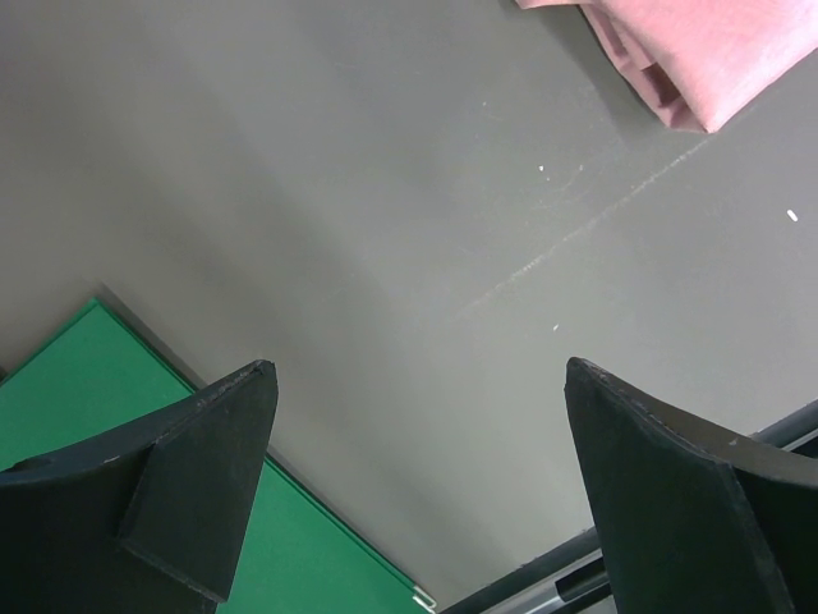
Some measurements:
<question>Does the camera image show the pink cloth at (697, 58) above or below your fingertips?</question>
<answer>above</answer>
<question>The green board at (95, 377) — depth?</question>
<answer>0.287m</answer>
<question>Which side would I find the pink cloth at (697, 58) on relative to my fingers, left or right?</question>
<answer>right</answer>
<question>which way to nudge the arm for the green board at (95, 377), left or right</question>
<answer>left</answer>
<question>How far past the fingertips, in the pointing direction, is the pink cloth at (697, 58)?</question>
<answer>0.134m</answer>
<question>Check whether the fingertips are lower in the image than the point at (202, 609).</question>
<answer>no</answer>
